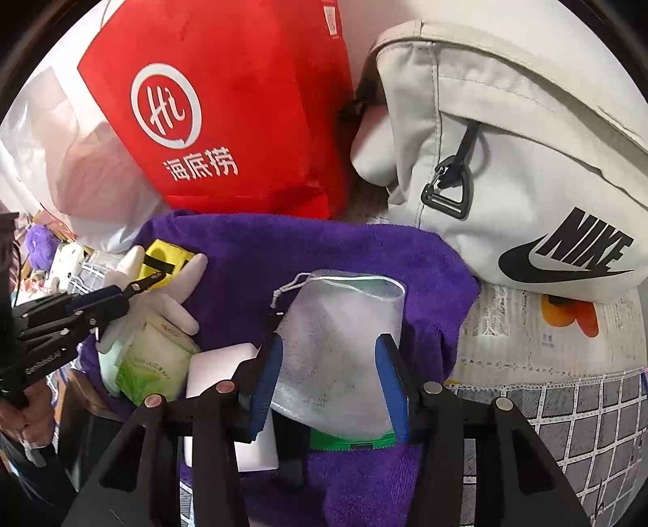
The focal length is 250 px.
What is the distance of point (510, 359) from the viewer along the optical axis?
0.469ft

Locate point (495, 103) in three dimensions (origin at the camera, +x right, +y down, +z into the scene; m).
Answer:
(0.089, -0.092, 0.087)

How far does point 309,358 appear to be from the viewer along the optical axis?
141 mm

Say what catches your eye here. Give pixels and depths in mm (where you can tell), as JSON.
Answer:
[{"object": "green tissue pack", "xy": [158, 357], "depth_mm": 152}, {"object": "beige Nike bag", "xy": [527, 162], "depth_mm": 96}, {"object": "white mesh drawstring bag", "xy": [340, 324]}]

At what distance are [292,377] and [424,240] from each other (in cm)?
12.1

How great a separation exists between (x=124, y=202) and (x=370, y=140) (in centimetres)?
30.6

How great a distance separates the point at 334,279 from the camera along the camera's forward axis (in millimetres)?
180

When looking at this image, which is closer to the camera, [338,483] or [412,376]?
[412,376]

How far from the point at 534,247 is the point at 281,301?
0.191 metres

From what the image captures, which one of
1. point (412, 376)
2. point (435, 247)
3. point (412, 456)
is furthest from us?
point (435, 247)

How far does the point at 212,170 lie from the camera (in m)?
0.184

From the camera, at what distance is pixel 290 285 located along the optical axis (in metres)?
0.198

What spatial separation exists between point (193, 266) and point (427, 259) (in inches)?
8.17

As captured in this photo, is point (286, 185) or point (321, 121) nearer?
point (321, 121)

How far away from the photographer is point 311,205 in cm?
19.9

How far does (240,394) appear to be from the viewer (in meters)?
0.074

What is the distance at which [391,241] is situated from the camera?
0.173 meters

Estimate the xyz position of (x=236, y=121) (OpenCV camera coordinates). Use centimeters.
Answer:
(-6.3, -10.6, 13.9)
